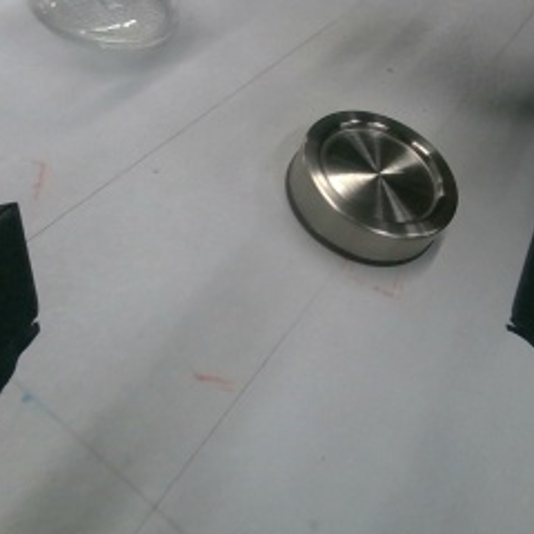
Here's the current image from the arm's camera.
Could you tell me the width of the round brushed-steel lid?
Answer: approx. 6.8 centimeters
